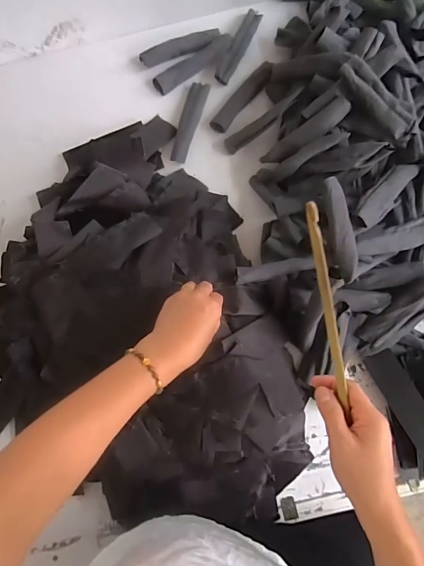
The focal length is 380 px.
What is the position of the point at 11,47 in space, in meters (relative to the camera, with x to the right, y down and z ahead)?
(-0.359, -0.423, 0.643)

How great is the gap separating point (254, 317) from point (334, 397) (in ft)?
0.572

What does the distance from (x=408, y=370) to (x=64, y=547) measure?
23.29 inches

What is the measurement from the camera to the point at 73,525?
61.0cm

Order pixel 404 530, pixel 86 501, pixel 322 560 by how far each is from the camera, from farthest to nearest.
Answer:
pixel 322 560 > pixel 86 501 > pixel 404 530

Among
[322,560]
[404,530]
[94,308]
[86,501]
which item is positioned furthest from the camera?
[322,560]

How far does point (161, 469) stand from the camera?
1.790 feet

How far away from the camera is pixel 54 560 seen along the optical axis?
1.972 feet

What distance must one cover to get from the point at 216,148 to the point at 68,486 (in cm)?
53.6

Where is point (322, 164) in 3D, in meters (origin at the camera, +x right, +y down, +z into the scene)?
(0.168, -0.182, 0.585)

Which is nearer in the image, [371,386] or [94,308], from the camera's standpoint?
[94,308]

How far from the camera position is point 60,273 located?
53.5cm

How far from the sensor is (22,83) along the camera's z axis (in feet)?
2.196

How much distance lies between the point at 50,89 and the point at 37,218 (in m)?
0.285

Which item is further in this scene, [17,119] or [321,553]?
[321,553]

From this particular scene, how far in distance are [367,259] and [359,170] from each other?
135 mm

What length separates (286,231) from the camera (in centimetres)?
59.5

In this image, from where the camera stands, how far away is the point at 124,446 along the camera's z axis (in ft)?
1.731

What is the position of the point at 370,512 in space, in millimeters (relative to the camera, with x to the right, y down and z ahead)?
(150, 219, 391)

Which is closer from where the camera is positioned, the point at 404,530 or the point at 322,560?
the point at 404,530

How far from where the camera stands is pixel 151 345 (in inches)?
17.72

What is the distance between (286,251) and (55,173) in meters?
0.415

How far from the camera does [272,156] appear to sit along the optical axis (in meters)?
0.608
